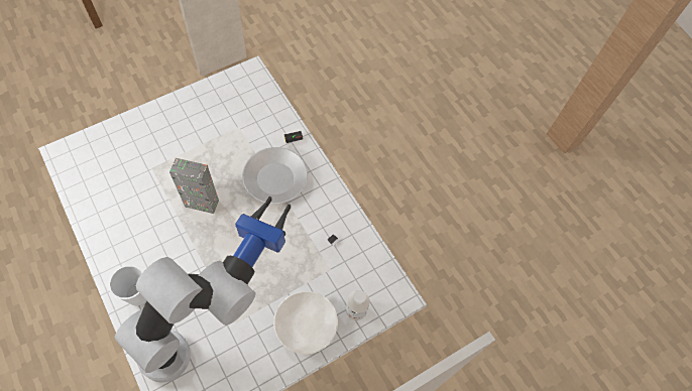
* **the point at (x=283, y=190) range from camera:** 5.0 ft
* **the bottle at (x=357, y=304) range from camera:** 4.3 ft
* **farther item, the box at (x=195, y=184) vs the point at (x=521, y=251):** The point at (x=521, y=251)
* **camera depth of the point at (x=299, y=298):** 4.5 ft
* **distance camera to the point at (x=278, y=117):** 5.4 ft
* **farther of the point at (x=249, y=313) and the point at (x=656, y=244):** The point at (x=656, y=244)
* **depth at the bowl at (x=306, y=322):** 4.5 ft
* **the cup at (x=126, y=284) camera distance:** 4.5 ft
